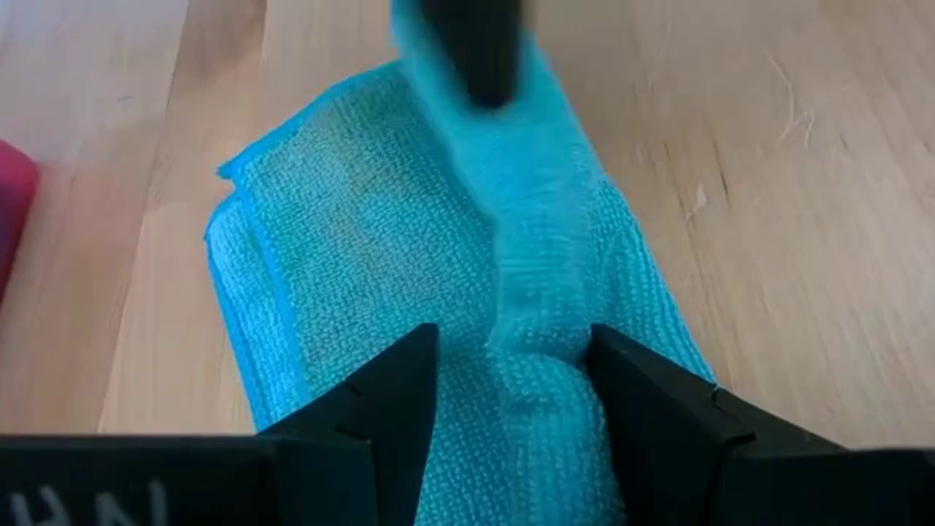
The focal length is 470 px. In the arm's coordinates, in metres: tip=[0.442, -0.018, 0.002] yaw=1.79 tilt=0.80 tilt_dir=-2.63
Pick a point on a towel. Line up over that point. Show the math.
Towel: at (420, 209)
Going straight down, the gripper lands at: (515, 349)
Error right in the image: about -0.026 m
Error up in the image: about 0.043 m
Image right, in the arm's axes = (cos(yaw), sin(yaw)) = (cos(1.79), sin(1.79)) = (-0.217, 0.976)
Image up, in the arm's axes = (-sin(yaw), cos(yaw)) = (-0.976, -0.217)
Move = error right * image right + error up * image up = -0.026 * (-0.217, 0.976) + 0.043 * (-0.976, -0.217) = (-0.036, -0.035) m
Target = tip + move = (0.442, -0.018) + (-0.036, -0.035) = (0.406, -0.053) m
Length of the move = sqrt((-0.036)^2 + (-0.035)^2) = 0.050 m
Already lined up (within 0.02 m)? 0.050 >= 0.02, so no
